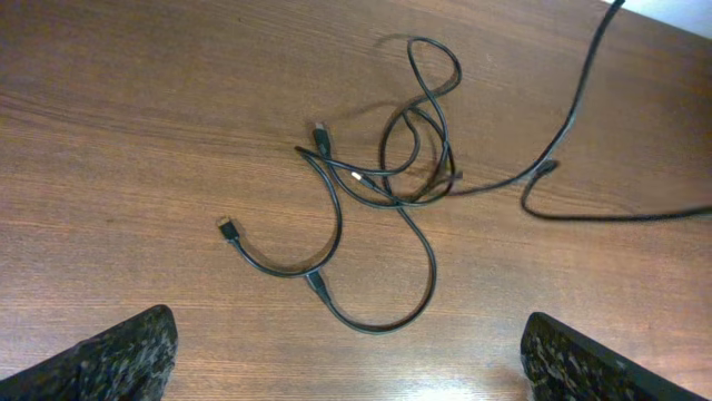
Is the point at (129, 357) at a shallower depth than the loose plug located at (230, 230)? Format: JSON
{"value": true}
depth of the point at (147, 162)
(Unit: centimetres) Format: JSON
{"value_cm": 39.1}
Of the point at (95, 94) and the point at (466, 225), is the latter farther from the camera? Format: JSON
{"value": true}
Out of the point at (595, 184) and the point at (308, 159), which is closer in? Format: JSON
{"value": "point at (308, 159)"}
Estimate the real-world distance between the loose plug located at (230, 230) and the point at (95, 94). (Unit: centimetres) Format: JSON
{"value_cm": 20.8}
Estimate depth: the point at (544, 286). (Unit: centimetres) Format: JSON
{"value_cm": 51.4}
